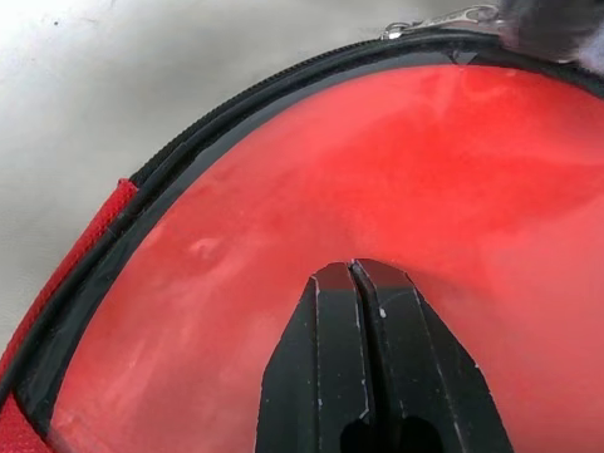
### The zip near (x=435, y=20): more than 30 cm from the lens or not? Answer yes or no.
no

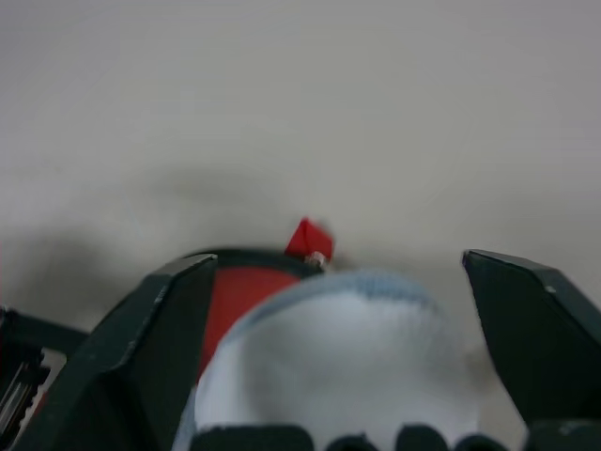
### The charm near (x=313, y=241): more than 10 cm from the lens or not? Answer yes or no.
yes

